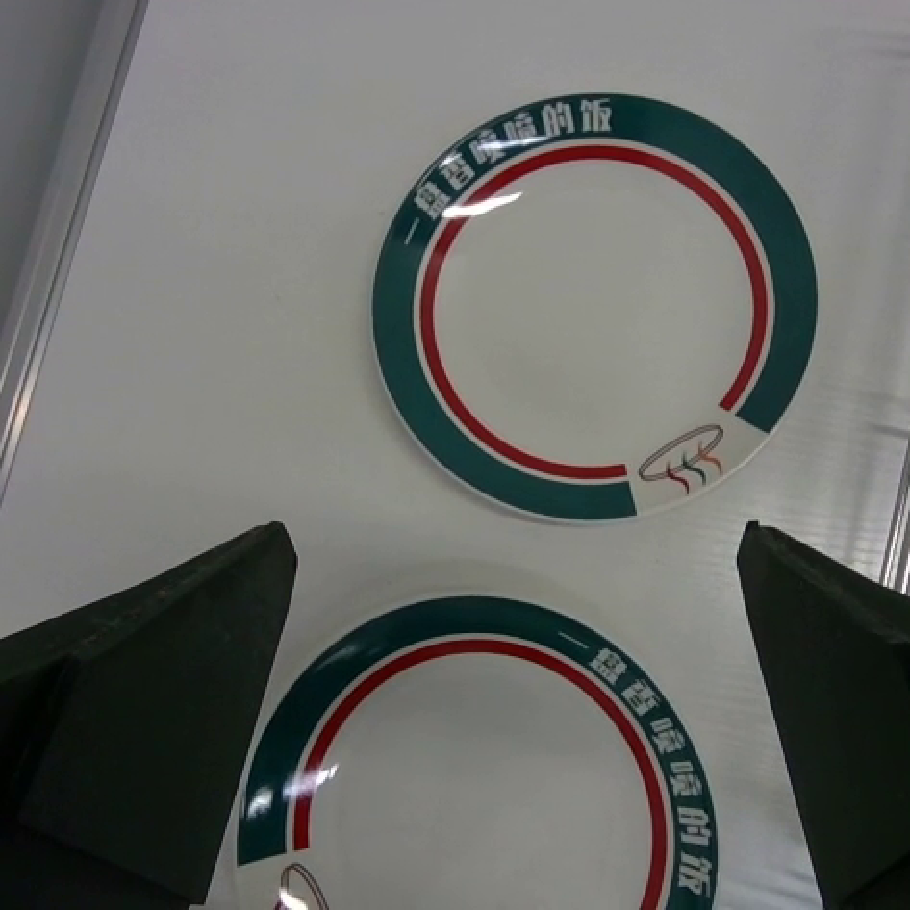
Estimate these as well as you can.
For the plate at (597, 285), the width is 20 centimeters.
